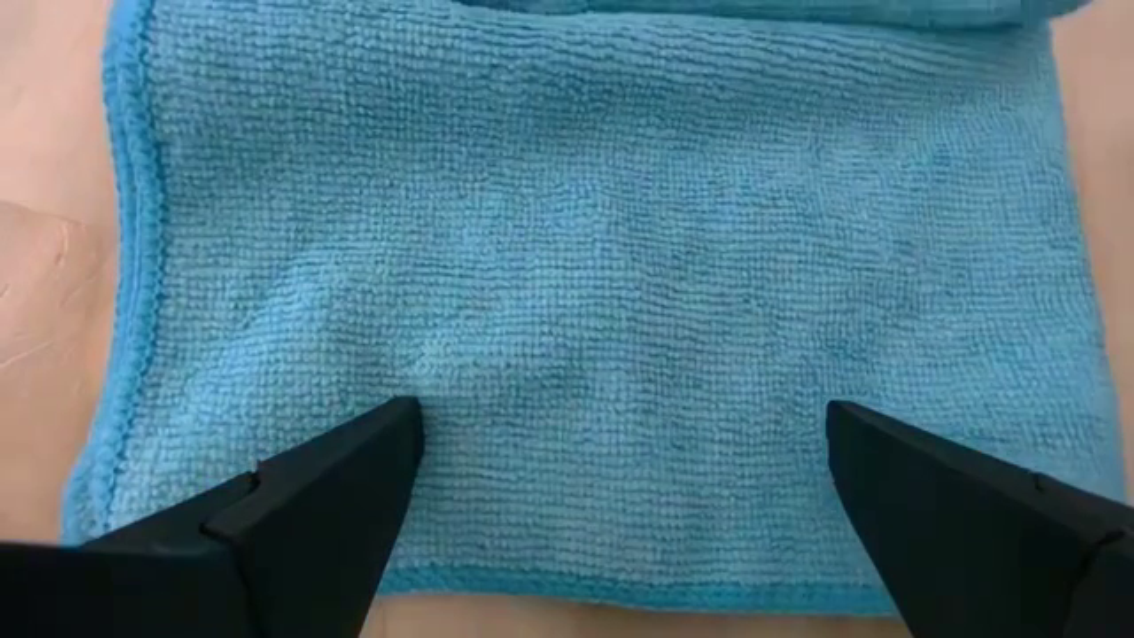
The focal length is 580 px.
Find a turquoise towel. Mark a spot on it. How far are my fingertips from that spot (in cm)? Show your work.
Where the fingertips would meet: at (625, 425), depth ~ 11.0 cm
Turquoise towel: at (628, 229), depth ~ 11.6 cm
Forward = object depth - fingertip depth = 11.6 - 11.0 = 0.6 cm
Right of the fingertips ~ 0.1 cm
Down from the fingertips ~ -3.8 cm
Distance = sqrt(forward**2 + right**2 + down**2) = sqrt(0.6**2 + 0.1**2 + (-3.8)**2) = 3.8 cm
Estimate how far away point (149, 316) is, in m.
0.103
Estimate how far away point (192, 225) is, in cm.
10.7
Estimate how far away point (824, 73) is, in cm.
11.9
